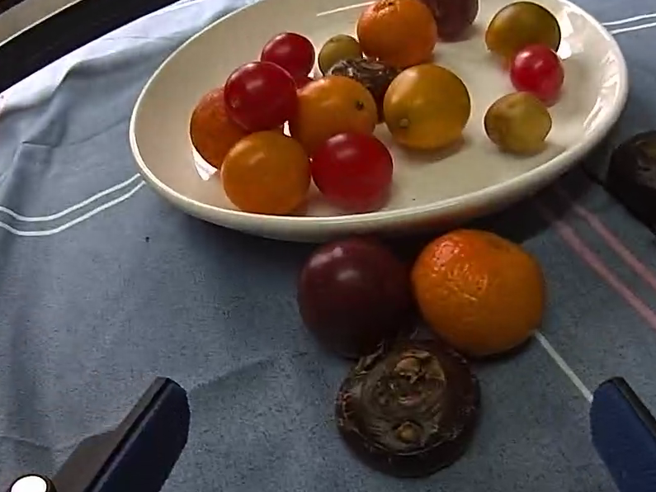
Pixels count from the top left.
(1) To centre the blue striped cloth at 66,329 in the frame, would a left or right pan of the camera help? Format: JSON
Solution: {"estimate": "left"}
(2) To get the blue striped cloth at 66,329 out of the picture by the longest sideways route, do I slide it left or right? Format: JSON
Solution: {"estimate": "right"}
